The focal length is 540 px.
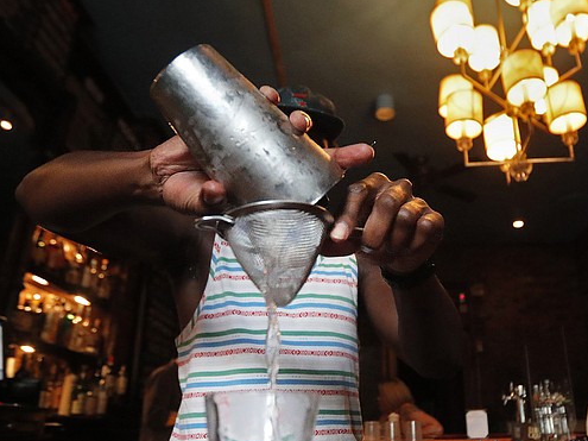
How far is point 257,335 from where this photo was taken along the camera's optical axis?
1014 millimetres

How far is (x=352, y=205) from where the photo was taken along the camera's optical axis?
72 cm

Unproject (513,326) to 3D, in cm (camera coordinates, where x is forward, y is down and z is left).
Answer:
(697, 141, -293)

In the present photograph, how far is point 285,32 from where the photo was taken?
138 inches

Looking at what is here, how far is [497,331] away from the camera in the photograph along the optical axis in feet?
22.8

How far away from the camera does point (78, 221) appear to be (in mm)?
996

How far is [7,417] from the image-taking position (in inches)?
101

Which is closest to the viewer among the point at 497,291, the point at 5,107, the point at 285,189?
the point at 285,189

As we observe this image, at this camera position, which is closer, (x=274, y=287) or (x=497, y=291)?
(x=274, y=287)

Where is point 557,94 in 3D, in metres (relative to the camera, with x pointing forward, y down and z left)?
(2.90, -0.68, -1.43)

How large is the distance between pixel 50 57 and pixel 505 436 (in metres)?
3.68

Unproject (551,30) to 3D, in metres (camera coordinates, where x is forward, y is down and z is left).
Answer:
(2.70, -0.95, -1.29)

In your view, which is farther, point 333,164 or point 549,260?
point 549,260

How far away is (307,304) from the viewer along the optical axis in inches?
41.0

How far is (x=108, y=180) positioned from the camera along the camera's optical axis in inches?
35.7

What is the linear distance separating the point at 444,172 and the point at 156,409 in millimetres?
2820

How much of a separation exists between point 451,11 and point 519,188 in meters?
3.41

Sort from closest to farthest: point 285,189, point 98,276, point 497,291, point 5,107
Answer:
point 285,189 → point 5,107 → point 98,276 → point 497,291

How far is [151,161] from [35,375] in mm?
3249

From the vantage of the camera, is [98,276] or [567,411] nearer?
[567,411]

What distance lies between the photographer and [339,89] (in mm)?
4062

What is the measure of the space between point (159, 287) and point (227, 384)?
4.32 metres

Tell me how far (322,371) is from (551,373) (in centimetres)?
578
